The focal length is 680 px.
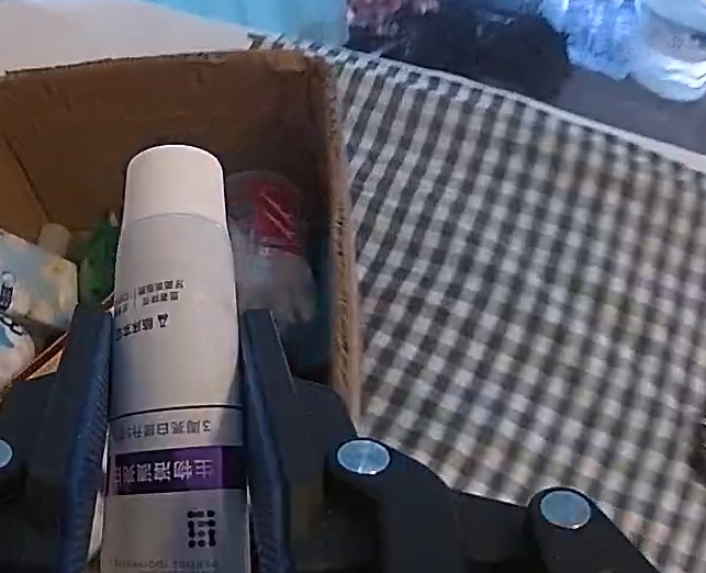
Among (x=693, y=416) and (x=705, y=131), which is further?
(x=705, y=131)

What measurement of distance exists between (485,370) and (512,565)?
0.32 meters

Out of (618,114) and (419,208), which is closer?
(419,208)

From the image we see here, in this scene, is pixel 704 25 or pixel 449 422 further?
pixel 704 25

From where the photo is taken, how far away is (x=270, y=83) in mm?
342

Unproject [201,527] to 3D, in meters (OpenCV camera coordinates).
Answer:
(-0.022, 0.039, 0.102)

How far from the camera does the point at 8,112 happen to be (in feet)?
1.13

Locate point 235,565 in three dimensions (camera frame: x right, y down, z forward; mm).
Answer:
(-16, 45, 102)

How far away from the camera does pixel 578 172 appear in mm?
446

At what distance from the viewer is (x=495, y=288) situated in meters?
0.42

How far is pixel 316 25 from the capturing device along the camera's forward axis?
1.38 metres

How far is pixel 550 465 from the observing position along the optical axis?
0.36 m

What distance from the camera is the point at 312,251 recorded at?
35.0cm

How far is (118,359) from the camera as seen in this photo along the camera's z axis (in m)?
0.12

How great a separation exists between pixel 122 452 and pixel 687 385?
364 mm

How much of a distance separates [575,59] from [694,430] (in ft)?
4.42

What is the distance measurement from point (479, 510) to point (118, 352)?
6.9cm

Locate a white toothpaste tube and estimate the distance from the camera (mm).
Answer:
(172, 403), 110 mm
